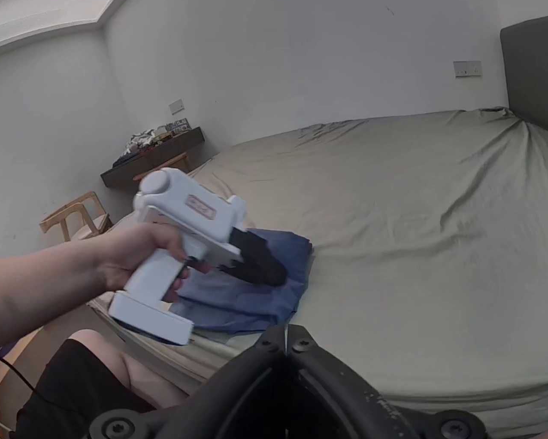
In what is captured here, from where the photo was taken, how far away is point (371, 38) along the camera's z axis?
3.564 feet

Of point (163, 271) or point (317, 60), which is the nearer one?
point (163, 271)

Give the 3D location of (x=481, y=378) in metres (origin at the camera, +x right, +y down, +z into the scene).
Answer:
(0.214, 0.169, 0.155)

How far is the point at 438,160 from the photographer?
597 millimetres

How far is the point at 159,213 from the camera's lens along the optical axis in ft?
0.871

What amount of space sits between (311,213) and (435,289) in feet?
1.110

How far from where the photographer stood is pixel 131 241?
25.4 cm

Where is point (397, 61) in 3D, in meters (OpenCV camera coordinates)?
(0.699, -0.922, 1.097)

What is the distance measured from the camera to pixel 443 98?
3.561 ft

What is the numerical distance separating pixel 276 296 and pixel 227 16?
1.851 metres

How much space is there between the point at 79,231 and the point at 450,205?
7.450ft

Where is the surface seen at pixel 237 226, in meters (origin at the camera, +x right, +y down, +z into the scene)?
(-0.049, 0.009, 0.322)

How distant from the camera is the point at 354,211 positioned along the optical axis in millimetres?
516

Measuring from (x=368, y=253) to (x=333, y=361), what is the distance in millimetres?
346

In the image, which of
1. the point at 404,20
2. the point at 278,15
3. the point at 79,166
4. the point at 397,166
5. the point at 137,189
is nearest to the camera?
the point at 397,166

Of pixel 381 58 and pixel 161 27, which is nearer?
pixel 381 58

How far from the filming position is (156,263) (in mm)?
261

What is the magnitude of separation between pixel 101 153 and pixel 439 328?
9.010ft

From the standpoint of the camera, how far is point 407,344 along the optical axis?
0.232 m

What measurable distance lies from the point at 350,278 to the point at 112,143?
2.652 m

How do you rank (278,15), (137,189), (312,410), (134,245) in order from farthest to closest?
(137,189), (278,15), (134,245), (312,410)

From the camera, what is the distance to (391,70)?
1145 millimetres
